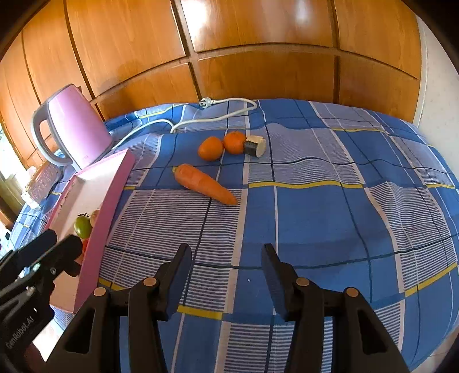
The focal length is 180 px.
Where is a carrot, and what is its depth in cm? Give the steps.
Location: (187, 175)
Endpoints: (201, 193), (210, 177)
Apparent size = sqrt((210 - 201)**2 + (193 - 177)**2) = 18 px
True size ~ 2.2 cm
Distance = focal length * true size / apparent size = 180 * 2.2 / 18 = 22.0 cm
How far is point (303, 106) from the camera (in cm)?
34.6
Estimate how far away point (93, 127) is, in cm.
32.5
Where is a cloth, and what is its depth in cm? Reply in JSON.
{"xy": [354, 201], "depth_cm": 17.4}
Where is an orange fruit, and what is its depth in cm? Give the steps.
Location: (211, 149)
Endpoints: (203, 141), (219, 157)
Apparent size = sqrt((219 - 203)**2 + (157 - 141)**2) = 23 px
True size ~ 3.5 cm
Distance = focal length * true size / apparent size = 180 * 3.5 / 23 = 27.4 cm
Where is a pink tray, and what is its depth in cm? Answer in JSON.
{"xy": [94, 188], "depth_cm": 28.5}
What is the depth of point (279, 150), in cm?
25.9
